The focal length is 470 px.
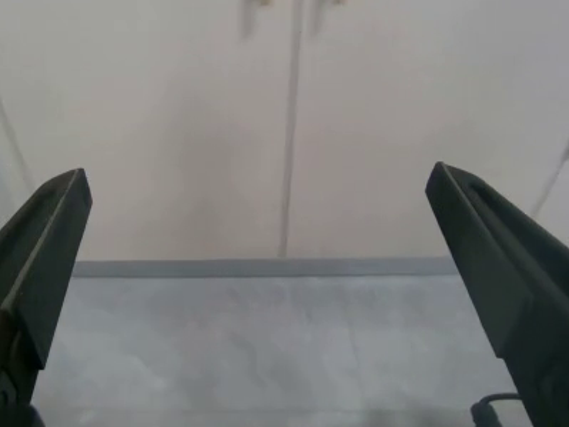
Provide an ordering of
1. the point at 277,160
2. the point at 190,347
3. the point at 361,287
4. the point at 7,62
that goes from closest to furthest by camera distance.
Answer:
the point at 7,62 < the point at 277,160 < the point at 190,347 < the point at 361,287

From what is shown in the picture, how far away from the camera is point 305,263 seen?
0.877 meters

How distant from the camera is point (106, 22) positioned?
50.0 cm

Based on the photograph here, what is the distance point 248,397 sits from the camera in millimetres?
714

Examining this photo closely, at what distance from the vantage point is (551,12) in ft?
1.800

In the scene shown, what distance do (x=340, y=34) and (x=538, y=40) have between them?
0.768 ft

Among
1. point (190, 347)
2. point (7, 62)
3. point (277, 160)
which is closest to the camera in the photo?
point (7, 62)

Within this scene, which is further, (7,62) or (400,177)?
(400,177)

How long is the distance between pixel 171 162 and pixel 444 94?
1.218 ft

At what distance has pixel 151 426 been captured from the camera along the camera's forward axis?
0.664 metres

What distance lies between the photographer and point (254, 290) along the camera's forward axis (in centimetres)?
86.4

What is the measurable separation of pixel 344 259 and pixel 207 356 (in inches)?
11.17

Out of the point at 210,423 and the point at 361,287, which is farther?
the point at 361,287

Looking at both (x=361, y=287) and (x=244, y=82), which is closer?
(x=244, y=82)

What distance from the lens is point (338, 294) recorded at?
34.26 inches

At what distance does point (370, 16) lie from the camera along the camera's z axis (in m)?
0.532

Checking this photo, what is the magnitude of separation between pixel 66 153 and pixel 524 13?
0.597m

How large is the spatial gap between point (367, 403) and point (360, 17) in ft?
1.804

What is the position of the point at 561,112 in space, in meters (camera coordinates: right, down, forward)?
(0.358, -0.132, 0.639)

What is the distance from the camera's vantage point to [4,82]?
532 mm

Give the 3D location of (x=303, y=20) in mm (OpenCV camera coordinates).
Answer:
(19, -220, 527)

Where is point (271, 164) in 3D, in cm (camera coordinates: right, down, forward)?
(-2.2, -6.8, 65.8)

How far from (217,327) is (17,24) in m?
0.556
